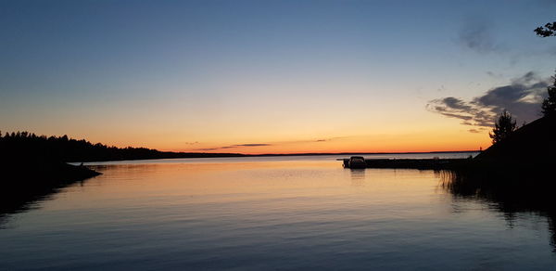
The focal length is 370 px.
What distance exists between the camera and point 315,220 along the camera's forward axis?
972 inches

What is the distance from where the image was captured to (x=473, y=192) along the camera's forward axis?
3931cm

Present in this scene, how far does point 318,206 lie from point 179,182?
39.5 m

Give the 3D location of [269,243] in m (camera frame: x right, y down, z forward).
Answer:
(-0.43, 5.21, 17.95)

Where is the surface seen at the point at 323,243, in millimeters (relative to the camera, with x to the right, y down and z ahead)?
(2182, 5135, 17688)

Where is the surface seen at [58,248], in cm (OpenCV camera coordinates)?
(-1047, 538, 1777)

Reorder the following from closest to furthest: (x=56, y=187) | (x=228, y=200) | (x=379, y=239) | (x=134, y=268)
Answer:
(x=134, y=268) < (x=379, y=239) < (x=228, y=200) < (x=56, y=187)

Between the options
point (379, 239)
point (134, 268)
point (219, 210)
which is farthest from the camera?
point (219, 210)

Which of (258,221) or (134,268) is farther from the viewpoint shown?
(258,221)

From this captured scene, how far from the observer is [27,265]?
48.3 ft

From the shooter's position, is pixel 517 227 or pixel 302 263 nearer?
pixel 302 263

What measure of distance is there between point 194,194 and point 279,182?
21.6 meters

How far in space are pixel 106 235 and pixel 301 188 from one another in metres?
32.1

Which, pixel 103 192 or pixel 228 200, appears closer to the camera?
pixel 228 200

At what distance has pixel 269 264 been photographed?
47.1 ft

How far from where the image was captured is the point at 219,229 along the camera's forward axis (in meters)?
22.0

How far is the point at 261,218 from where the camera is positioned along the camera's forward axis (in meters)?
26.1

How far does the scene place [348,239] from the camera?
60.6 ft

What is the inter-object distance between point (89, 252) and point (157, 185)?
144 feet

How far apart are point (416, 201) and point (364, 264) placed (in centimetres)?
2108

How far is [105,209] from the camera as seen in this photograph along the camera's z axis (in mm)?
32375

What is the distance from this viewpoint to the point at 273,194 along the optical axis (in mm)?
43500

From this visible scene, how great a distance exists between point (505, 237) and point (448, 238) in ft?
8.87
